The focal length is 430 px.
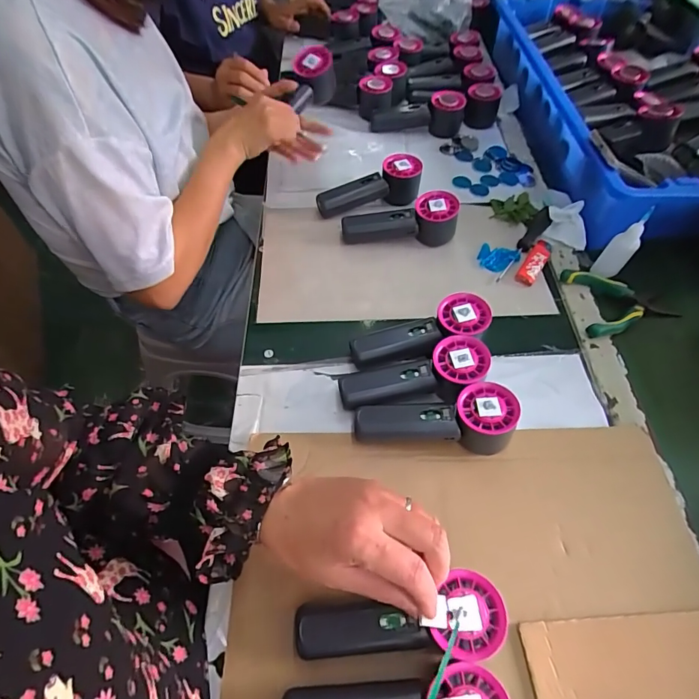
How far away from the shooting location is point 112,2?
1.396ft

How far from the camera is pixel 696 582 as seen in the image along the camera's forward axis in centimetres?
36.8

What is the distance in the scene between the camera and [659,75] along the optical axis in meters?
0.737

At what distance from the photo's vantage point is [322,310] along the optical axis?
52.7 centimetres

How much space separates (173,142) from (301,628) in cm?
52.3

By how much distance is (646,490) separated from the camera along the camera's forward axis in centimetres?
41.6

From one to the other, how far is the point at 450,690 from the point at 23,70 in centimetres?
58.9

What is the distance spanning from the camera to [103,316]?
161.6 cm

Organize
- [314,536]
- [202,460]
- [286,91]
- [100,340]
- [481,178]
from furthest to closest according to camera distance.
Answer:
[100,340], [481,178], [286,91], [202,460], [314,536]

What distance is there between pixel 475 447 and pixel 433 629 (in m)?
0.172

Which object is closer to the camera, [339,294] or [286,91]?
[339,294]

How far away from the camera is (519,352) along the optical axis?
503mm

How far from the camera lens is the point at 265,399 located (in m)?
0.465

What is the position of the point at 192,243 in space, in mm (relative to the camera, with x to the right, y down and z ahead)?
(-200, -135, 542)

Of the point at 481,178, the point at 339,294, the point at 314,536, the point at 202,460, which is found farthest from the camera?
the point at 481,178

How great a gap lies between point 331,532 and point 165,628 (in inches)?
6.24

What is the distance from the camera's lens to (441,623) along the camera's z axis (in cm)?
30.7

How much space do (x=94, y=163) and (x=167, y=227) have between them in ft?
0.312

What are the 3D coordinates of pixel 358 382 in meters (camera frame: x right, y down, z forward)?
(0.010, 0.034, 0.439)

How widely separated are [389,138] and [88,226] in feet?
1.682

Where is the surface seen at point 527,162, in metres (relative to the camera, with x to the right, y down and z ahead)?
(0.305, -0.321, 0.730)

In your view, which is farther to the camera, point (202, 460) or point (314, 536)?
point (202, 460)

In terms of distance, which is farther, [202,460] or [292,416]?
[292,416]
